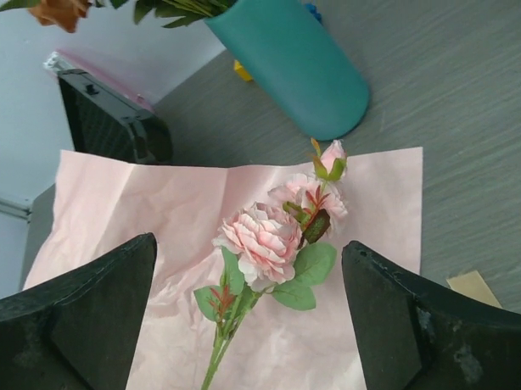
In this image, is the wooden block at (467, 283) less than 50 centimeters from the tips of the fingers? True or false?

true

